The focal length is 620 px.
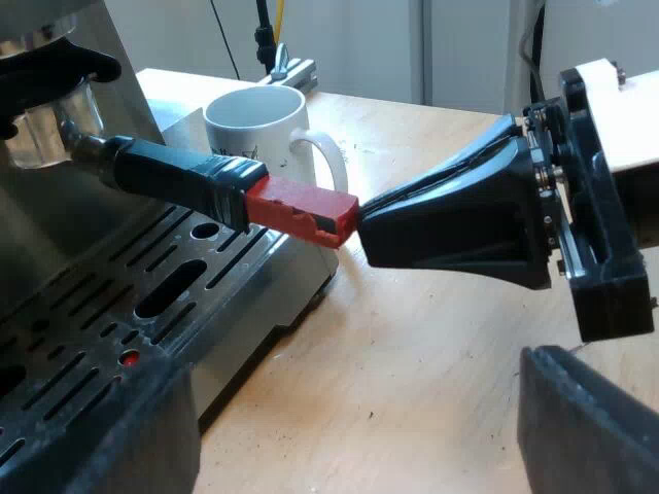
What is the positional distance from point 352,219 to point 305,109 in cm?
25.1

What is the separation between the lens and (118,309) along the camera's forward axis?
36.4 cm

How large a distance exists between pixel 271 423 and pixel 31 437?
0.12 meters

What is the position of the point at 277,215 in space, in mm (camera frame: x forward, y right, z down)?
(262, -25, -20)

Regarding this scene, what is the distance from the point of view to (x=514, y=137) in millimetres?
233

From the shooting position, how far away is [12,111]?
0.28m

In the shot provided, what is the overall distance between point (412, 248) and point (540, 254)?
0.154 feet

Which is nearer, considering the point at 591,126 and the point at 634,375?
the point at 591,126

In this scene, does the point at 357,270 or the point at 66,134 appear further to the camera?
the point at 357,270

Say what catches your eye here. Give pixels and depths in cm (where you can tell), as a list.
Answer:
- wooden table [413, 339]: 40.1 cm
- espresso machine [51, 241]: 38.8 cm
- white mug [257, 125]

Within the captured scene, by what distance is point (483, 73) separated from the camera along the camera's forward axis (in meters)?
1.24

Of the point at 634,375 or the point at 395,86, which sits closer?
the point at 634,375

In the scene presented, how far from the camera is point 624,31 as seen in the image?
109.8 centimetres

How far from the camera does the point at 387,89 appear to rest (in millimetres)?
1337

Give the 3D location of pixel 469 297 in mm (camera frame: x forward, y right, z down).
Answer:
(428, 90, 24)

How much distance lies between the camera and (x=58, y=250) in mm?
393

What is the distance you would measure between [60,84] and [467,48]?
3.460 feet

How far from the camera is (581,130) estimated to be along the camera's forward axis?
0.21 m
